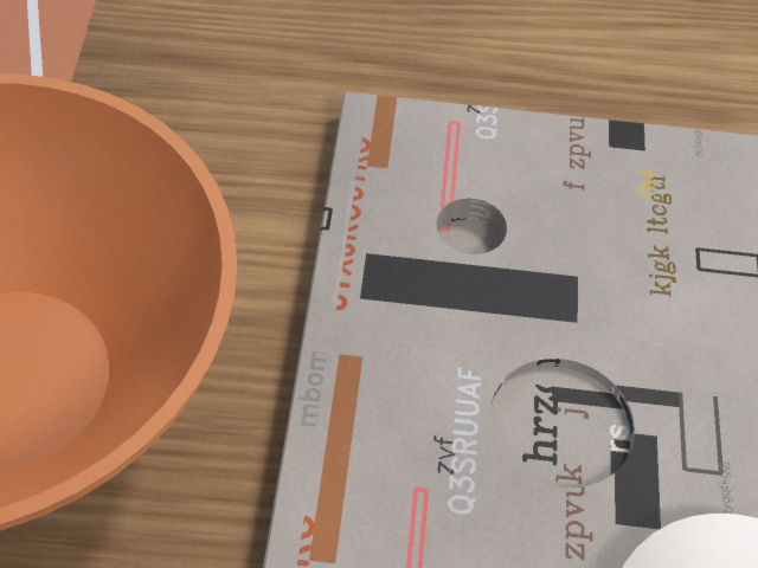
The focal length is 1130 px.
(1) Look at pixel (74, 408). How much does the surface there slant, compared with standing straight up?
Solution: 90°
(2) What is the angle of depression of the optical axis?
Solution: 55°
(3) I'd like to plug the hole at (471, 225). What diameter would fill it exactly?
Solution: 0.7 inches
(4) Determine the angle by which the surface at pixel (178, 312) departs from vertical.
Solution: 36°
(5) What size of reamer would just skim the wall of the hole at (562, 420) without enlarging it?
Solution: 1.2 inches
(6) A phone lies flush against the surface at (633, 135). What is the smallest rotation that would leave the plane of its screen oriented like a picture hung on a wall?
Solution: 90°
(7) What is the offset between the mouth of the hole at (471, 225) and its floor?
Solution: 0.3 inches
